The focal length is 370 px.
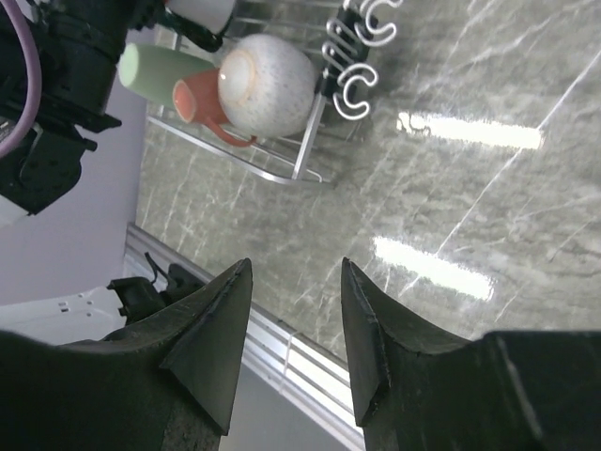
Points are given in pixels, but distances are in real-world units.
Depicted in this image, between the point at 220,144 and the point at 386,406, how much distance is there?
0.558m

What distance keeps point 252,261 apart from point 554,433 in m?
0.522

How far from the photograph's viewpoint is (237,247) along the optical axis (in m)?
0.561

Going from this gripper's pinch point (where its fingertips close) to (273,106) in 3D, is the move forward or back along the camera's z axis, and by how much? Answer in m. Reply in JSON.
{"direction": "forward", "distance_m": 0.188}

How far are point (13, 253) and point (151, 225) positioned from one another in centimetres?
23.3

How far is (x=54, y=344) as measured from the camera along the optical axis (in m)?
0.421

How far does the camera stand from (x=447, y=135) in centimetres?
35.0

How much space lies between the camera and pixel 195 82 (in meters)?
0.392

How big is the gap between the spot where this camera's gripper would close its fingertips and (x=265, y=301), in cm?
38.9

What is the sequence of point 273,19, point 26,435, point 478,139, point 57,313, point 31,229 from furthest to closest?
point 31,229
point 273,19
point 57,313
point 478,139
point 26,435

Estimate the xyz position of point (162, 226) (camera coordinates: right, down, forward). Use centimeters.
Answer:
(-27.6, 0.6, 70.3)

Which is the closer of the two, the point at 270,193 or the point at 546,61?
the point at 546,61

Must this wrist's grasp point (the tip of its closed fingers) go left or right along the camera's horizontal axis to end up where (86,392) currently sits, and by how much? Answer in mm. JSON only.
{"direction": "left", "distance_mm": 23}

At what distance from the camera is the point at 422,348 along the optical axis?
0.209 ft

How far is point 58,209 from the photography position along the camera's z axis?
0.680 m

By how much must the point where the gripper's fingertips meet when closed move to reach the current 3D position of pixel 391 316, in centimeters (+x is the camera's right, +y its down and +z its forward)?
(2.5, 0.4, -6.1)

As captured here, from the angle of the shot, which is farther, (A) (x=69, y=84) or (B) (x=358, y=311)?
(A) (x=69, y=84)

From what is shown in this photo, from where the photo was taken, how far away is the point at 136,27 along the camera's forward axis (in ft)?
1.174

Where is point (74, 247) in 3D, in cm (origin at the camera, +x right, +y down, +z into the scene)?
(-46.2, 4.7, 72.4)

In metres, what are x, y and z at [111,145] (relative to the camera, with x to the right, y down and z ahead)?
(-0.382, -0.153, 0.713)

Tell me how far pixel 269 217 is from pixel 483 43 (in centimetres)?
31.8

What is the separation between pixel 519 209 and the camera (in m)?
0.313

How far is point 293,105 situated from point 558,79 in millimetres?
221

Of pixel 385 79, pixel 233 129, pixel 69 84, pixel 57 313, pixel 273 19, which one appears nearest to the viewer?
pixel 69 84

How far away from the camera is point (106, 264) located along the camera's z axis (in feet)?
2.574

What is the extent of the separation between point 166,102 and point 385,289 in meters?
0.362

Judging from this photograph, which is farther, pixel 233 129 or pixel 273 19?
pixel 233 129
